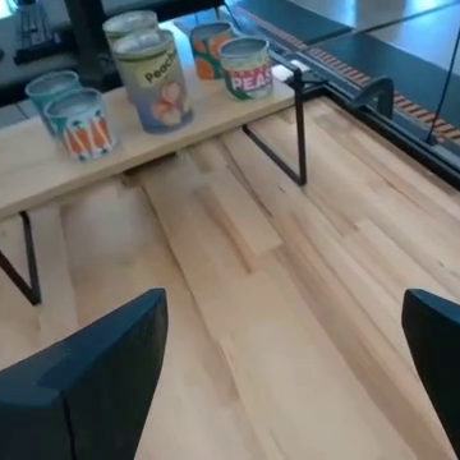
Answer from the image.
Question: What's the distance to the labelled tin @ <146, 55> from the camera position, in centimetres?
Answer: 43.6 centimetres

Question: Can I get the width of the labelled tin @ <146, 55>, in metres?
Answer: 0.066 metres

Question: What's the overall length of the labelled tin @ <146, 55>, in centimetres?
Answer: 11.3 centimetres

